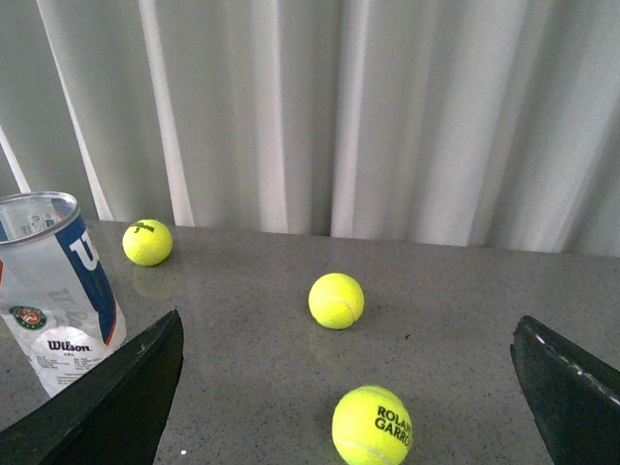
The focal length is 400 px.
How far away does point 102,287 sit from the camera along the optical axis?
0.323m

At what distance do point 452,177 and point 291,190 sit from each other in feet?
0.854

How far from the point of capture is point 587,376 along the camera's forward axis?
2.97 inches

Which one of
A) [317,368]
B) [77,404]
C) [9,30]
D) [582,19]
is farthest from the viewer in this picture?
[9,30]

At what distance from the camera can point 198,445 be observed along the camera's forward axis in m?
0.358

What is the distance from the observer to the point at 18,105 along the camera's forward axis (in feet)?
2.051

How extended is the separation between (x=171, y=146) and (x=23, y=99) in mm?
248

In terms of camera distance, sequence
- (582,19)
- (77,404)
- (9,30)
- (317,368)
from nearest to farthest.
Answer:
(77,404), (317,368), (582,19), (9,30)

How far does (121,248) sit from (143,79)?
27.2 centimetres

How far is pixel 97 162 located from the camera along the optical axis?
0.657 m

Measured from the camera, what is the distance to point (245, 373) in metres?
0.431

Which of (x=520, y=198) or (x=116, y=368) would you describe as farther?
(x=520, y=198)

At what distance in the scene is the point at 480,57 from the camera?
1.739ft

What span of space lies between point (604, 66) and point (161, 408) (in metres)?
0.658

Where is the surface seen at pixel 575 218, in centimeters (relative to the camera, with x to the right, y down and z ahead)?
(45.1, -2.4, 66.5)

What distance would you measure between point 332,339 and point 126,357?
1.375 feet

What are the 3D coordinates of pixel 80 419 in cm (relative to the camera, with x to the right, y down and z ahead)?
(-3.7, 3.0, 6.3)

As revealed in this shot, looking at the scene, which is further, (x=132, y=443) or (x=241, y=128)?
(x=241, y=128)

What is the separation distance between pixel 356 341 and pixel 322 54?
407 mm

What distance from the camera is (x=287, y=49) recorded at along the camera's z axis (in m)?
0.536

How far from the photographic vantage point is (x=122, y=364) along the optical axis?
7.6cm

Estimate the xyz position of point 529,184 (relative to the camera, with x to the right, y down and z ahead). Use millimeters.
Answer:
(362, -79, 650)

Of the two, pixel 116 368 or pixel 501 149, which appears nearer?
pixel 116 368
